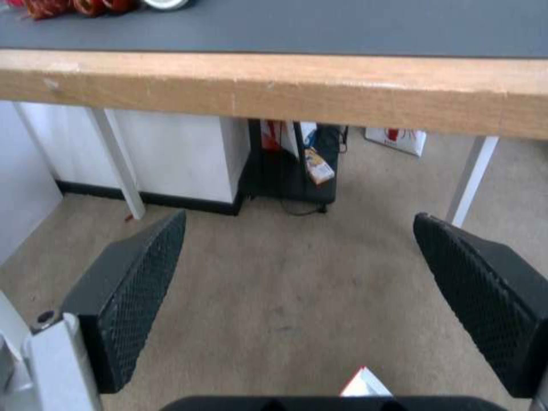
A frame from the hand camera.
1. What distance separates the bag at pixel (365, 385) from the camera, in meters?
0.473
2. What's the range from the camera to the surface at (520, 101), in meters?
0.133
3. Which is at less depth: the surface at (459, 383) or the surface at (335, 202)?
surface at (459, 383)
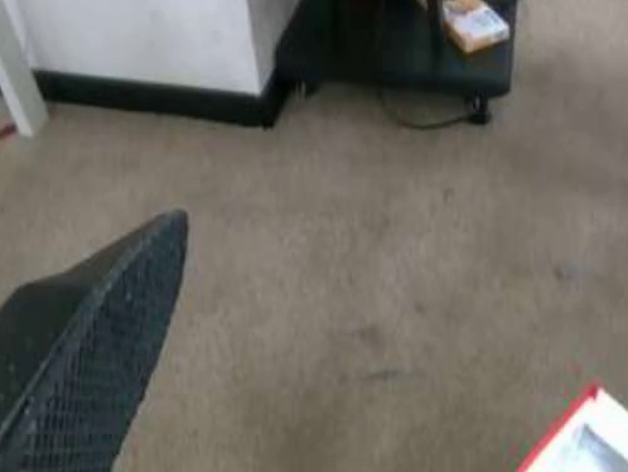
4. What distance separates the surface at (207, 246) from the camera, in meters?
0.903
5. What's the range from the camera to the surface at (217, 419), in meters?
0.731
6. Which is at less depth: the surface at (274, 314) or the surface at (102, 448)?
surface at (102, 448)
